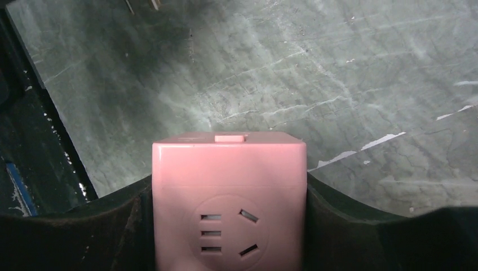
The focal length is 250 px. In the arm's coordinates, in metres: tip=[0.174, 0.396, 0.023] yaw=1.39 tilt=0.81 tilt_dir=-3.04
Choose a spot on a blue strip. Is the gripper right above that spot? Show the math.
Blue strip: pixel (10, 166)
Where the gripper would land: (233, 165)
Error right in the image ≈ -0.207 m
Error up in the image ≈ -0.017 m
Image right, in the arm's axes = (cos(yaw), sin(yaw)) = (cos(1.39), sin(1.39)) = (0.180, 0.984)
Image up, in the arm's axes = (-sin(yaw), cos(yaw)) = (-0.984, 0.180)
Move = error right · image right + error up · image up = -0.207 · (0.180, 0.984) + (-0.017) · (-0.984, 0.180) = (-0.021, -0.207) m
New position = tip + move = (0.174, 0.396) + (-0.021, -0.207) = (0.153, 0.189) m
Length of the move = √((-0.021)² + (-0.207)²) = 0.208 m
Lined up (within 0.02 m)? 0.208 ≥ 0.02, so no
